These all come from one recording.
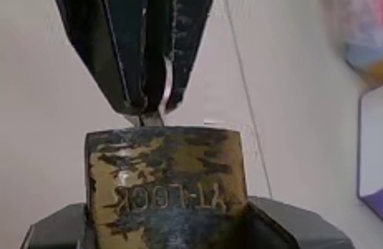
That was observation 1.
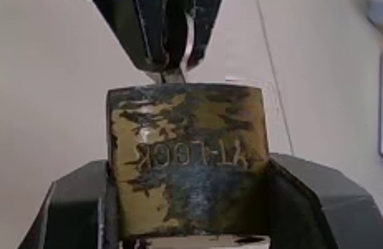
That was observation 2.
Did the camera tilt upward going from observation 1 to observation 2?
no
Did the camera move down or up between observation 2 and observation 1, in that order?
up
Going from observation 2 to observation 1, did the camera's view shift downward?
no
